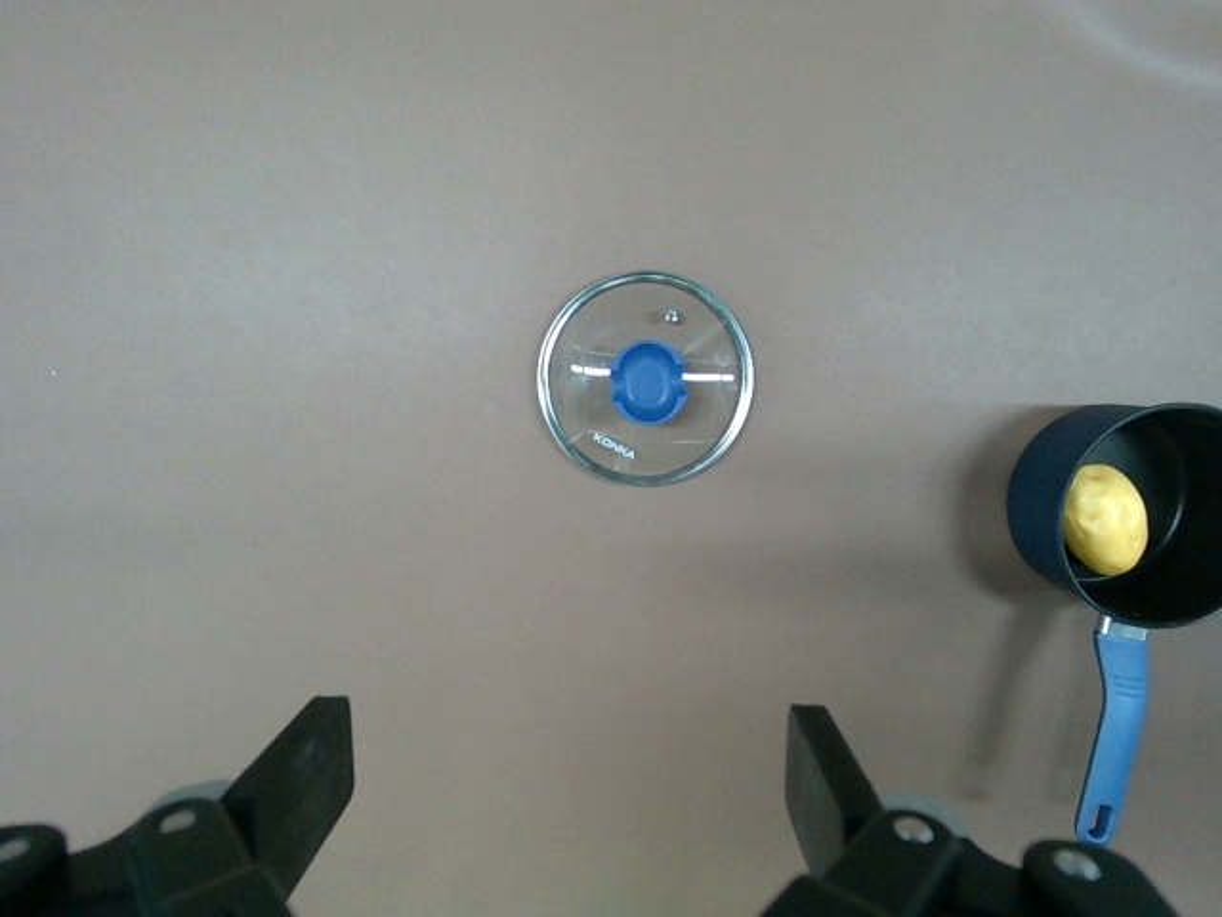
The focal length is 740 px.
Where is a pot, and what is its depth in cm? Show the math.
Position in the image: (1047, 501)
Edge pixels: (1114, 405), (1114, 835)
Span in pixels = 835 - 405 = 430 px
Actual span: about 33.3 cm
Distance from the camera = focal length * actual span / span in pixels = 740 * 33.3 / 430 = 57.3 cm
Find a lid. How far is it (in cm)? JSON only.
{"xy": [646, 379], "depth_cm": 54.5}
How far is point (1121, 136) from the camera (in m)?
0.586
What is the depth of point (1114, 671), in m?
0.559
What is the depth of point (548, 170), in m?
0.579
